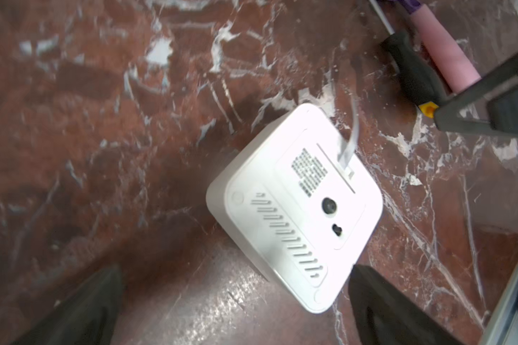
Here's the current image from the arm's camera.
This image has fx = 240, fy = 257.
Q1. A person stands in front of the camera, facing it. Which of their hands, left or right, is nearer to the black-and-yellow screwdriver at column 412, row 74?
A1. left

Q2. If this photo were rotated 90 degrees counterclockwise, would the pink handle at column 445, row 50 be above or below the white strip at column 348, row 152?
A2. above

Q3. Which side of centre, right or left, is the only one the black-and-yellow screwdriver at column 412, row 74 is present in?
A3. right

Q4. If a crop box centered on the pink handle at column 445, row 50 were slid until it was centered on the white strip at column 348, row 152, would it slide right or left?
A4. left

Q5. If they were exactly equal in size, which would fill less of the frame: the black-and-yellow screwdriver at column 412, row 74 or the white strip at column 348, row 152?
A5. the black-and-yellow screwdriver

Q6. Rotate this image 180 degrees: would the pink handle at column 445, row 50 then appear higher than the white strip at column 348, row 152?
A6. no

